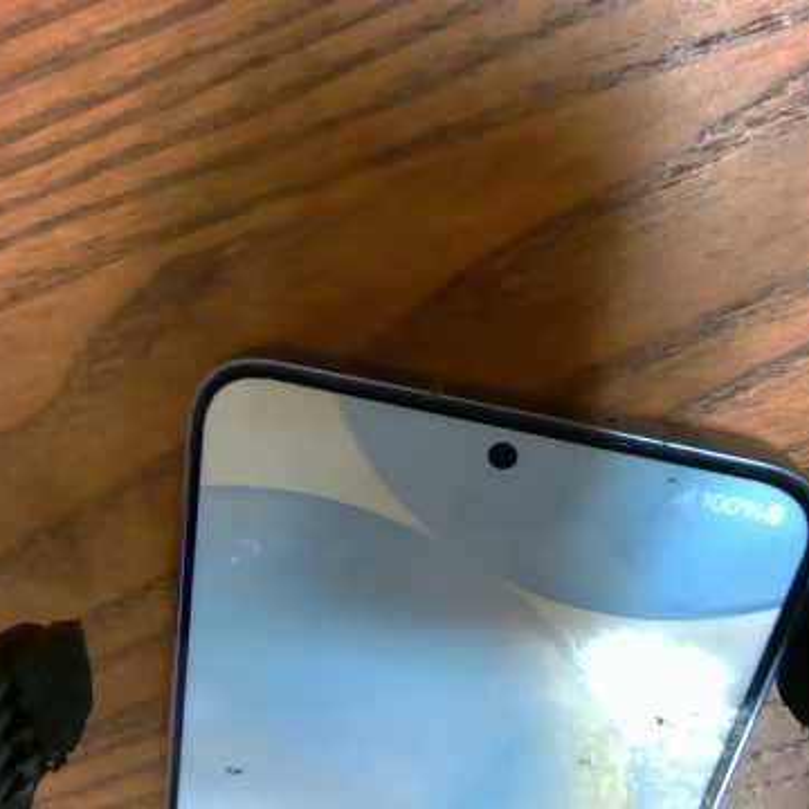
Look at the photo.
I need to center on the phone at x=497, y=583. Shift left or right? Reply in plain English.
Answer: The phone at x=497, y=583 is positioned to the gripper's right.
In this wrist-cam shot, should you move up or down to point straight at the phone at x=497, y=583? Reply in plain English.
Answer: To aim directly at the phone at x=497, y=583, the end effector must shift, in its own camera frame, up.
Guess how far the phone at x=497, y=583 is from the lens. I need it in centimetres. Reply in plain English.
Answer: Along the camera's viewing axis, the phone at x=497, y=583 is 9.4 cm out.
